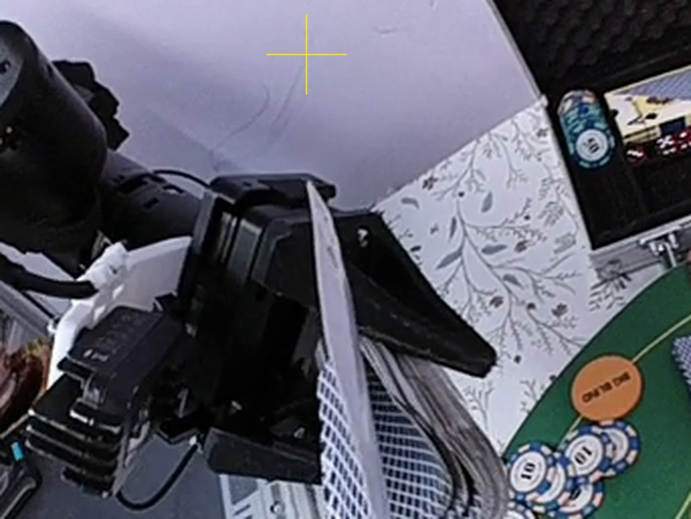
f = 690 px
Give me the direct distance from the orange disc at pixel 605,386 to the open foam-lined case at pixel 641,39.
33.7 centimetres

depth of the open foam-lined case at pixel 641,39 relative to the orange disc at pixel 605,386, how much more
14.3 centimetres

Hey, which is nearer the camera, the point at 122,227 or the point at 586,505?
the point at 122,227

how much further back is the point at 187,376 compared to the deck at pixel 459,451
5.7 centimetres

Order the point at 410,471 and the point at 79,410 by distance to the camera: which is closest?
the point at 79,410

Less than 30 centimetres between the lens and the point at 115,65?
no

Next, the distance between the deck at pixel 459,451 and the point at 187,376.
10.2 centimetres

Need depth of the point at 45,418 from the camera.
14.9 centimetres

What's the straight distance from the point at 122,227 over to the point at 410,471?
14.3 centimetres

